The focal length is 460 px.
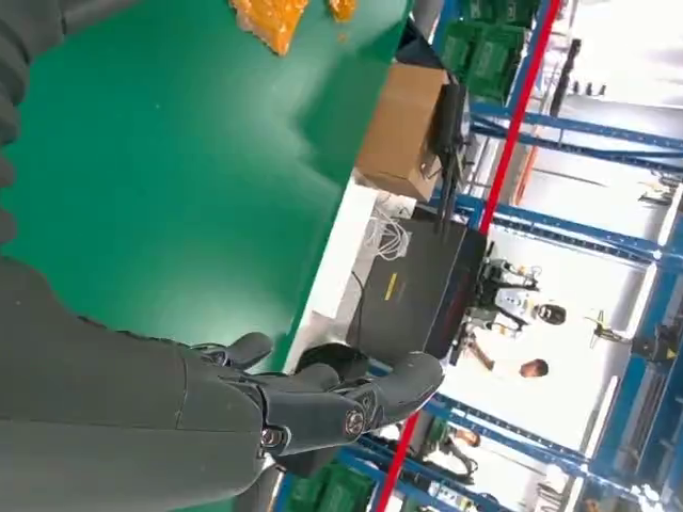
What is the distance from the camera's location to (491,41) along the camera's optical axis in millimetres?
2539

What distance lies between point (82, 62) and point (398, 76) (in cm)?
63.9

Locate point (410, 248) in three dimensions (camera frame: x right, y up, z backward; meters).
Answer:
(0.163, 0.019, -1.110)

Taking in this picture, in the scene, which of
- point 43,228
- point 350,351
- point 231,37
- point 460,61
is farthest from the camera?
point 460,61

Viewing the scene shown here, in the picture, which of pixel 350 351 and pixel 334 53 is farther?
pixel 350 351

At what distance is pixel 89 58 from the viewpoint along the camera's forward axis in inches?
13.76

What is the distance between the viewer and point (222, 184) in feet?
1.789

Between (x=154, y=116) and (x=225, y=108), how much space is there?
10.5 centimetres

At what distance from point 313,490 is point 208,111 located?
104.13 inches

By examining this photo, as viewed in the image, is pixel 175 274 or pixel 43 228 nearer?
pixel 43 228

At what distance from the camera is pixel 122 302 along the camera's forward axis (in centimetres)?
45.1

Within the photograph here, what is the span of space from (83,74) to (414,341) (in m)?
0.841

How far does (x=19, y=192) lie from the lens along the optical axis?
0.329m

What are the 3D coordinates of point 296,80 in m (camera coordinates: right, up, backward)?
(-0.062, 0.238, -0.624)

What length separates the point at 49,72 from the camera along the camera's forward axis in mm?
325

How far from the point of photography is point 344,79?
747 mm

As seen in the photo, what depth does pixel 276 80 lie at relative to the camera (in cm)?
58.7

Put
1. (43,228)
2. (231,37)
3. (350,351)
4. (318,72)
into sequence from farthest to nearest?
(350,351) → (318,72) → (231,37) → (43,228)

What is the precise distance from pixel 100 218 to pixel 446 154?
2.040ft

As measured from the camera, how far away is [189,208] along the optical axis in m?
0.505

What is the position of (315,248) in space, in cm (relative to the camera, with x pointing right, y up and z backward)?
(-4.8, 1.5, -84.4)

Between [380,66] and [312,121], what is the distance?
0.243 m

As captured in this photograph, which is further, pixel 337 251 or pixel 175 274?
pixel 337 251
